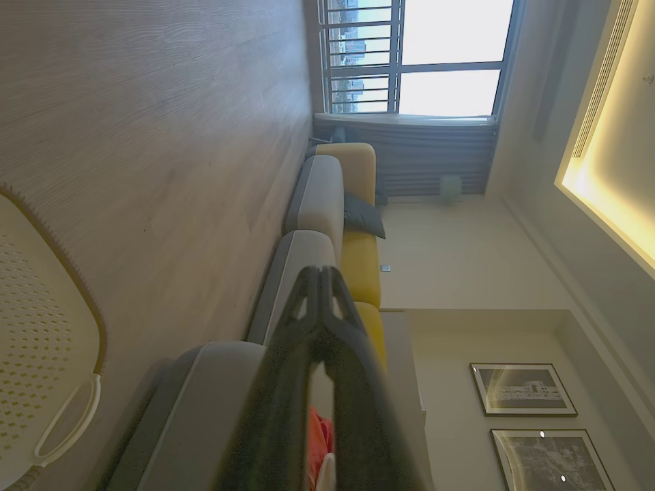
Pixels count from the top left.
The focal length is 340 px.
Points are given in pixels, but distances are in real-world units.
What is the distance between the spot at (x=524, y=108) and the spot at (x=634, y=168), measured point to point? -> 5 ft
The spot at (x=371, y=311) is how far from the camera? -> 8 ft
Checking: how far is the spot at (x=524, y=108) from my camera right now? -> 13 ft
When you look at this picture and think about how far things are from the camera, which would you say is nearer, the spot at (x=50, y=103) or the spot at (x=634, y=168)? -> The spot at (x=50, y=103)
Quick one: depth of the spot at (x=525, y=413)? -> 8 ft
